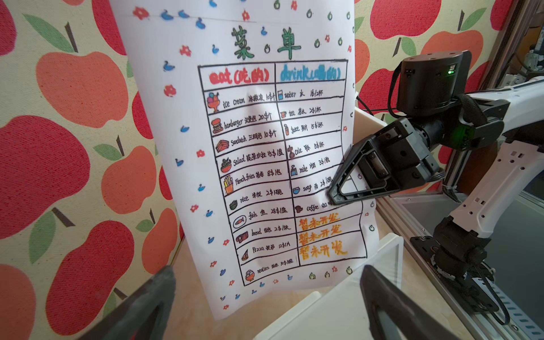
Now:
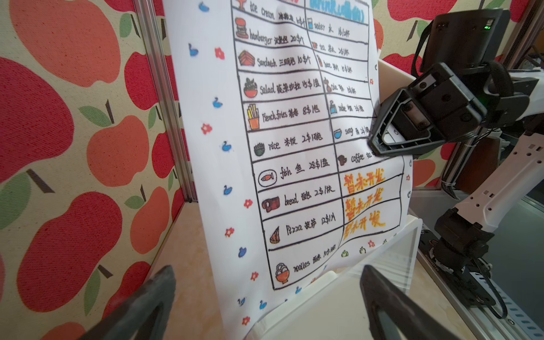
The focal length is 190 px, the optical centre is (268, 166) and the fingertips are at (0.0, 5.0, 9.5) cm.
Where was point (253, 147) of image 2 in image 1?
[229, 205]
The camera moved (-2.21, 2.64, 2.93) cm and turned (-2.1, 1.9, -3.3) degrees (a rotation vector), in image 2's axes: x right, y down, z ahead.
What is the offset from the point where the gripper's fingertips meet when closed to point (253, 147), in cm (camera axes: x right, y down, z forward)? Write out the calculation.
Same point in image 1: (229, 205)
Lens distortion: small, but non-square pixels can throw off triangulation
Depth ≈ 12.9 cm
Right of the camera = (x - centre x) × depth / focal length = (253 - 268) × 12.9 / 190 = -1.0 cm
Down from the camera = (y - centre y) × depth / focal length = (147 - 166) × 12.9 / 190 = -1.3 cm
Offset = (right, down, depth) - fingertips = (-1.0, -1.3, 12.9) - (0.0, 5.0, 9.5) = (-1.0, -6.3, 3.4) cm
If I closed now, would that point be between the fingertips? no
